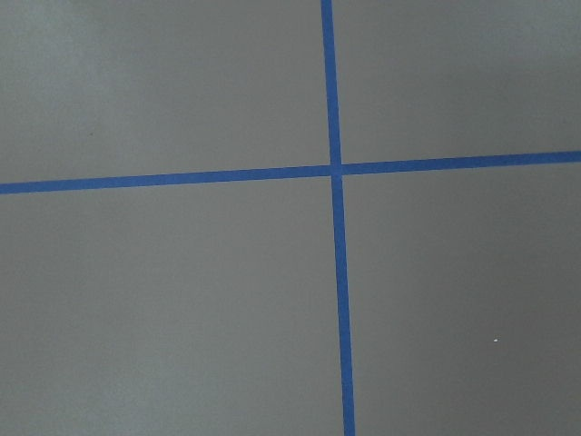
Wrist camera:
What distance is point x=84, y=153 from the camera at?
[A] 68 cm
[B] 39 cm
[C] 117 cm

[B] 39 cm

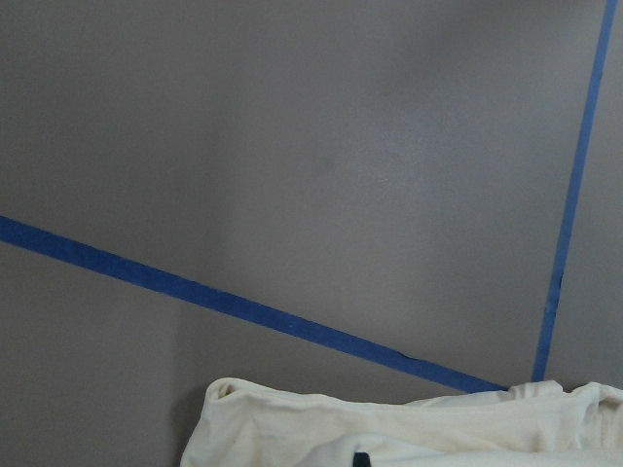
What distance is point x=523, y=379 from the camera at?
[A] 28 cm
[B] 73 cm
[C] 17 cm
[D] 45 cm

[A] 28 cm

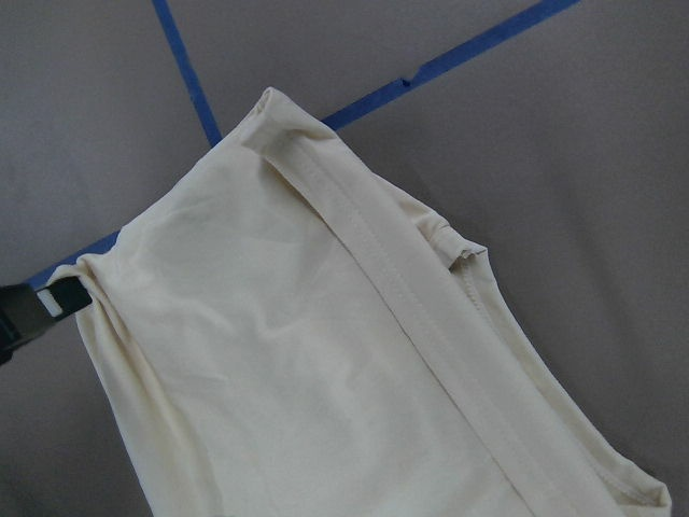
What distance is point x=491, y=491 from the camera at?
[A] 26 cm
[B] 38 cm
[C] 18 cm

[A] 26 cm

